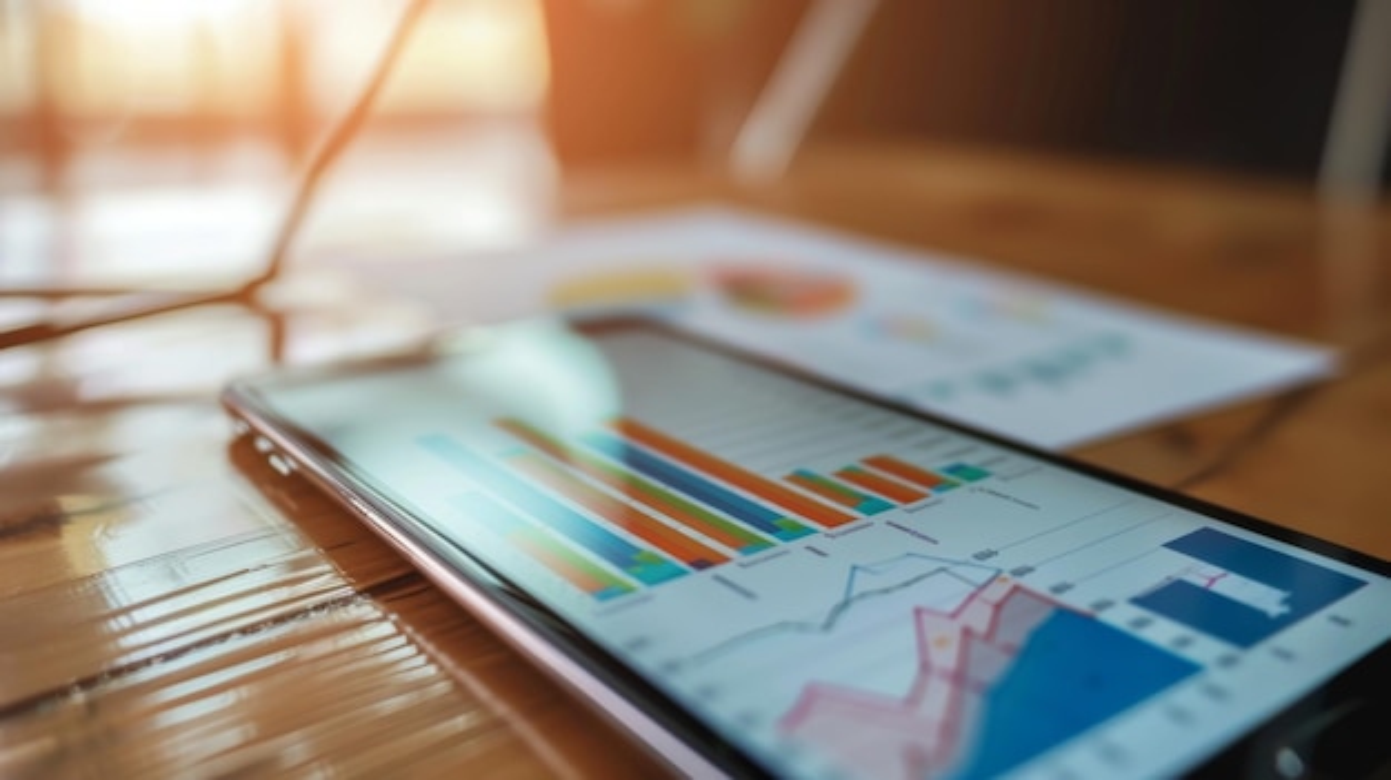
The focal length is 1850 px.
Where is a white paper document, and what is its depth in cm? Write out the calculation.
Pixel: (878, 323)
Endpoints: (358, 270), (1332, 370)
Size in the image = √((1332 − 358)² + (370 − 270)²) = 979 px
Physical size ≈ 24.0 cm
Distance = focal length × physical size ÷ size in the image = 1850 × 24.0 ÷ 979 = 45.4 cm
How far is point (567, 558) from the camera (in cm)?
27.2
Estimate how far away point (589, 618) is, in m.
0.255
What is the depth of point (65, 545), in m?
0.297
